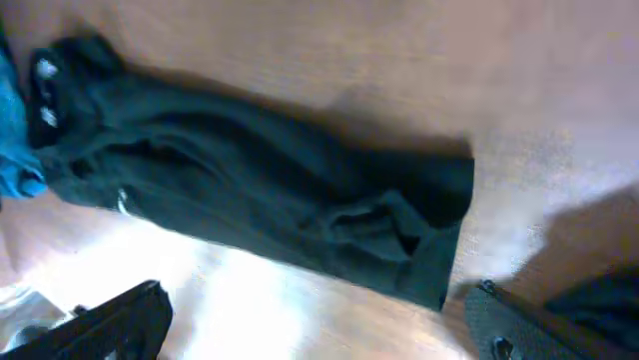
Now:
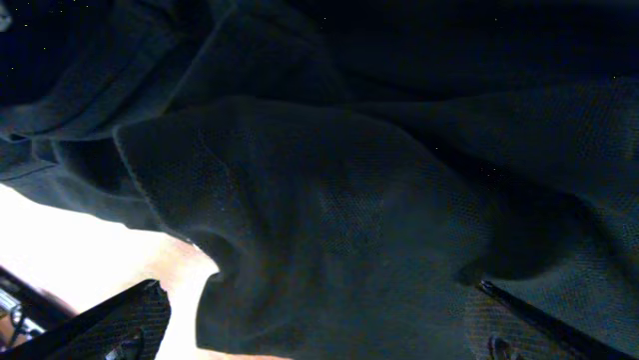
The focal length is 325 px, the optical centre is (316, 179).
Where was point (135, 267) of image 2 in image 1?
[159, 272]
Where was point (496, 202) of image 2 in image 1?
[261, 169]
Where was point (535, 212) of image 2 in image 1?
[279, 173]
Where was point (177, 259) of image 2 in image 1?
[179, 256]
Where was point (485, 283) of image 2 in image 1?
on the gripper
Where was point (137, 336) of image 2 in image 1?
on the gripper
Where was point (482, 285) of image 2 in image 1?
on the gripper
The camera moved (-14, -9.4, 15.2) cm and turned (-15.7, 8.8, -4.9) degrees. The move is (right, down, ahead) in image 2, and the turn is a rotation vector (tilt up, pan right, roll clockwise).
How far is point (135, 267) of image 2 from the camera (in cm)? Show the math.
Match in image 1: (159, 272)
Lens distortion: small
With the camera's turn undone = (159, 272) rotated by (15.7, -8.8, 4.9) degrees = (95, 168)
Parallax in y = 168 - 267 = -99 px
Pixels from centre = 168 - 179 = -11 px
Depth = (focal length × move down - pixels from centre × move ahead) / parallax = (325 × (-9.4) - (-11) × 15.2) / (-99) = (-3055 - (-167.2)) / (-99) = -2887.8 / (-99) = 29.2 cm
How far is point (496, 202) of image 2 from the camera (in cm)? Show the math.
Match in image 1: (261, 169)
Lens distortion: small
With the camera's turn undone = (261, 169) rotated by (15.7, -8.8, 4.9) degrees = (209, 67)
Parallax in x = 209 - 496 = -287 px
Pixels from centre = 209 - 316 = -107 px
Depth = (focal length × move right - pixels from centre × move ahead) / parallax = (325 × (-14) - (-107) × 15.2) / (-287) = (-4550 - (-1626.4)) / (-287) = -2923.6 / (-287) = 10.2 cm
